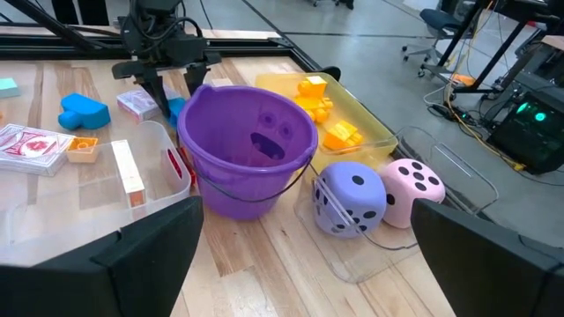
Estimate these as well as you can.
need to line the fingers up with the pink die at column 411, row 181, which way, left or right?

right

how much distance between gripper fingers and the purple die at column 351, row 180
Use millimetres.

285 mm

How far from the camera would you say the pink die at column 411, row 181 is (millimetres)?

412 mm

